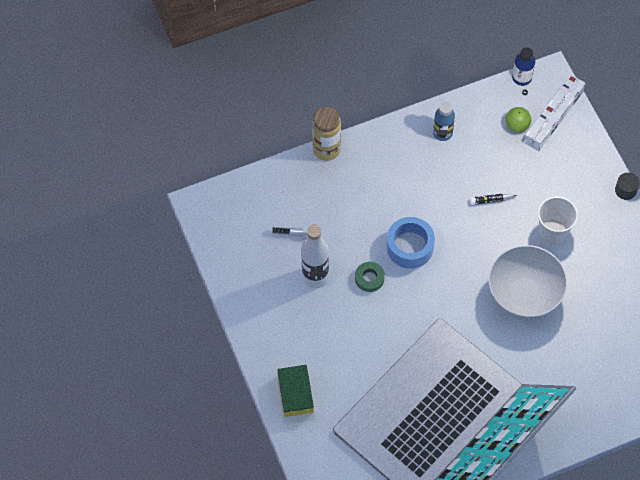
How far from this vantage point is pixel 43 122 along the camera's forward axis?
4907 millimetres

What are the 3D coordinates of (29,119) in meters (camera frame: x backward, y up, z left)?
(-4.912, 0.360, 0.867)

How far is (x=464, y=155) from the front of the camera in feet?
12.596

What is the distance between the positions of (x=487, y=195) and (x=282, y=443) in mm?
751

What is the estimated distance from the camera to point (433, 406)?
3553 mm

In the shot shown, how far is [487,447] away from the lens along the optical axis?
134.80 inches

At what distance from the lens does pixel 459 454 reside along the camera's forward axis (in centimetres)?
349.6

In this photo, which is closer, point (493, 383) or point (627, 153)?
point (493, 383)

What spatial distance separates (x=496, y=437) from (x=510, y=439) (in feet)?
0.205

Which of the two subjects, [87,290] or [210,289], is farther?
[87,290]

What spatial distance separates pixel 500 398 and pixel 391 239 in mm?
434

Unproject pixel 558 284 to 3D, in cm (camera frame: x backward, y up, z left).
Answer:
(-365.5, -9.9, -53.0)

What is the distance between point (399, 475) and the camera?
11.438 feet

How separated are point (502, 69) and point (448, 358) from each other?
159.8 cm

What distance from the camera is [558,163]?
3.828 meters

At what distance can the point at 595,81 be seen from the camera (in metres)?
4.952

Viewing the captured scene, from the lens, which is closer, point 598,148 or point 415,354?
point 415,354
